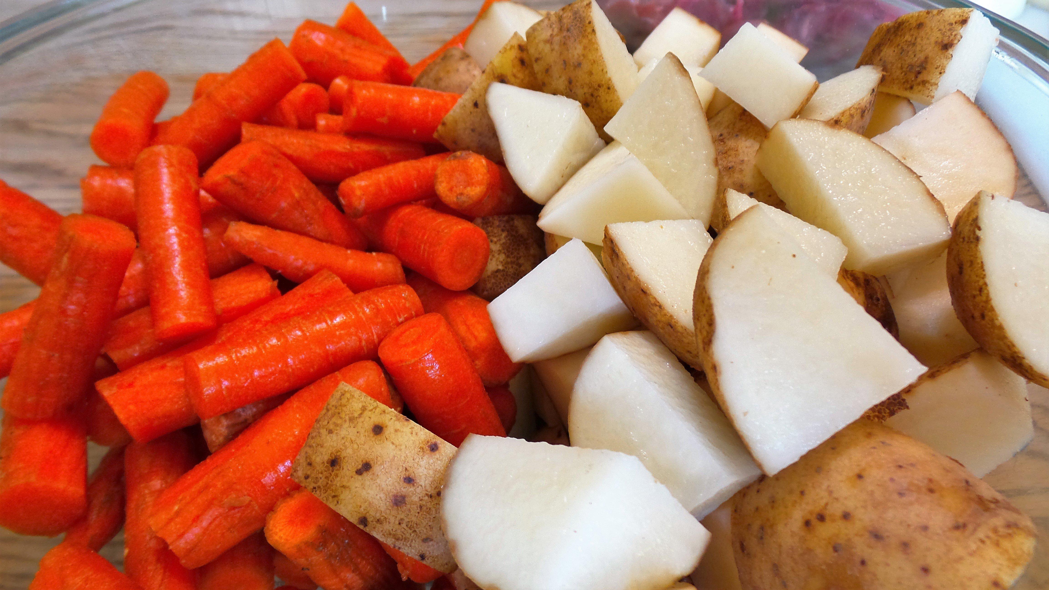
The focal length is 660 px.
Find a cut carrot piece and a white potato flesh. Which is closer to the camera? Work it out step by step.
Cut carrot piece: at (166, 375), depth ≈ 15.0 cm
White potato flesh: at (791, 344), depth ≈ 10.7 cm
Comparison: 10.7 < 15.0
Answer: white potato flesh
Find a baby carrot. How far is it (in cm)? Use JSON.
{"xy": [295, 350], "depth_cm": 15.4}
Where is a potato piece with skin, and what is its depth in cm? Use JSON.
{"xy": [380, 474], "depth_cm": 12.4}
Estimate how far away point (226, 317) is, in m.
0.166
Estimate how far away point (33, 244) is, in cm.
17.5
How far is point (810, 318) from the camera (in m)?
0.108
